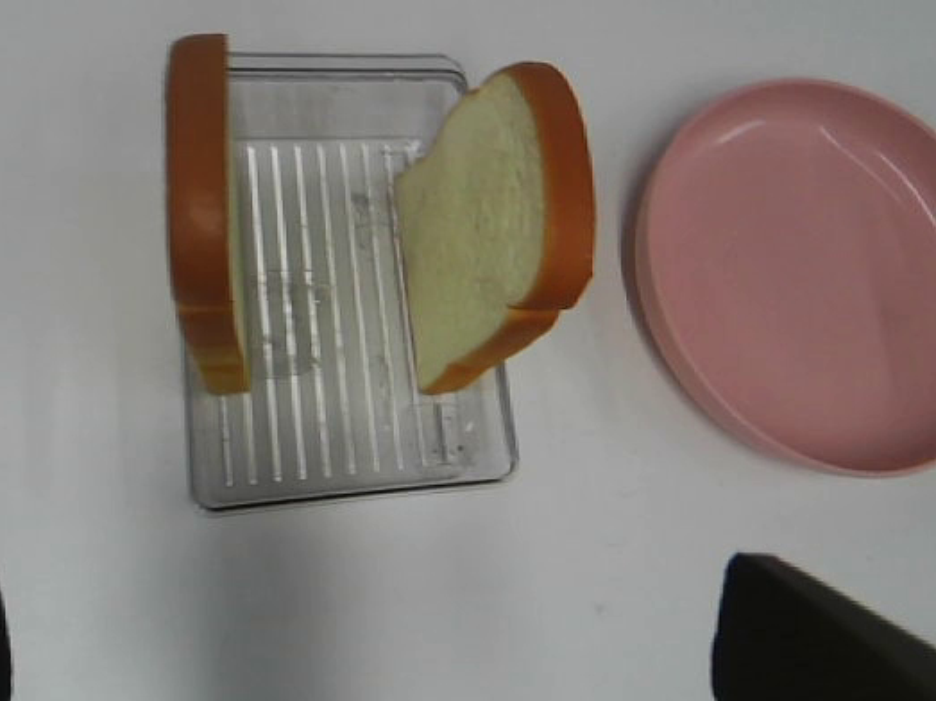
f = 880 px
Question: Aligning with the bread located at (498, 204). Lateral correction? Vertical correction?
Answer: 0.053 m right; 0.022 m up

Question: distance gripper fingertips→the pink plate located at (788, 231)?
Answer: about 0.429 m

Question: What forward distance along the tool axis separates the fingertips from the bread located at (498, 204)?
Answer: about 0.222 m

